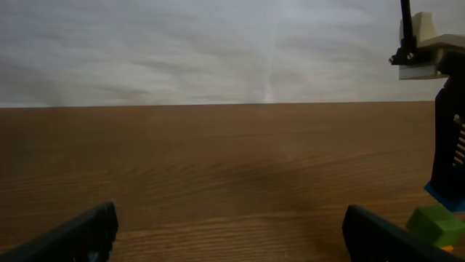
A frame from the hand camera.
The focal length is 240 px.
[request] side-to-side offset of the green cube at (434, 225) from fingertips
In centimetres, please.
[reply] Right 19 centimetres.
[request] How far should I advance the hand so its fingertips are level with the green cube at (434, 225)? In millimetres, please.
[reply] 102 millimetres.
